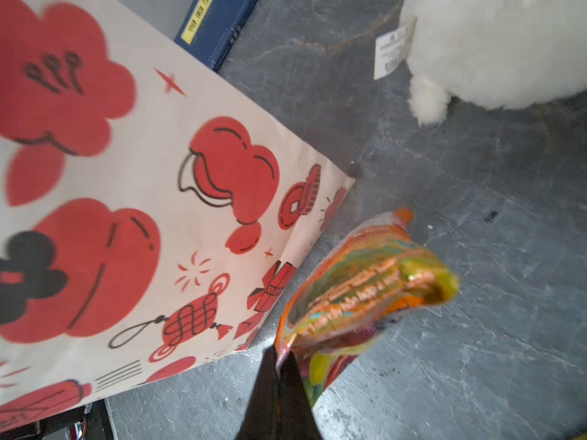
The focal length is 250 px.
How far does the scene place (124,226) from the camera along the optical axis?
0.296 feet

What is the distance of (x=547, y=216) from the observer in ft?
0.560

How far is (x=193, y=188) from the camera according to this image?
10.5 centimetres

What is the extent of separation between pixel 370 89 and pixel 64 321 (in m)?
0.272

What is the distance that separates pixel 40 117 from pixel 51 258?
0.042m

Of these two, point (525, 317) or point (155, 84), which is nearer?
point (155, 84)

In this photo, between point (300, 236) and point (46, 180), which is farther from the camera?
point (300, 236)

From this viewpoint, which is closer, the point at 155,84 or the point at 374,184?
the point at 155,84

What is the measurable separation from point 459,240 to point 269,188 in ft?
0.495

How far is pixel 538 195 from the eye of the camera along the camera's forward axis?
0.571 feet

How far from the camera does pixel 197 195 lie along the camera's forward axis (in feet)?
0.354

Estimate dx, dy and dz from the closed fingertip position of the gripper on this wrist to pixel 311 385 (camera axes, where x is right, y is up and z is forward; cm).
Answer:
(1.3, -0.9, 0.1)

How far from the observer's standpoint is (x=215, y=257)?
0.446 feet

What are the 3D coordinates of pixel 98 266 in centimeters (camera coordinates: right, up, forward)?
(-7.4, -1.6, 8.9)

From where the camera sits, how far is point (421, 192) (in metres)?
0.209

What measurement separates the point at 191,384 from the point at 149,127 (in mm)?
329

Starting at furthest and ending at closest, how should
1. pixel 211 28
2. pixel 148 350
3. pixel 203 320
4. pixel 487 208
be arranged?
pixel 211 28
pixel 487 208
pixel 203 320
pixel 148 350

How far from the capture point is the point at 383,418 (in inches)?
7.86

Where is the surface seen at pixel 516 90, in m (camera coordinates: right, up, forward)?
(0.133, 0.073, 0.155)

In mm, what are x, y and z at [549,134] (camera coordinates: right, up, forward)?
(172, 54, 176)

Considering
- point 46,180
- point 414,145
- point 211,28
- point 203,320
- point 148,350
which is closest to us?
point 46,180

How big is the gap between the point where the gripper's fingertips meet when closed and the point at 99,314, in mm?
76

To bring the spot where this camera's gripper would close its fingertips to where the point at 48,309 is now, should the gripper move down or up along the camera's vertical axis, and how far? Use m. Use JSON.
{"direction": "up", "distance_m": 0.020}

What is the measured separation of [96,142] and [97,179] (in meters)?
0.011

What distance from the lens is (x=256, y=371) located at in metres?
0.263

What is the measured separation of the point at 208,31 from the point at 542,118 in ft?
1.374

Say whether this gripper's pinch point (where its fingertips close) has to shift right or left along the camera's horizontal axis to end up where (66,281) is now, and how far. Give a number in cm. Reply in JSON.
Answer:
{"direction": "left", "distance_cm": 7.5}
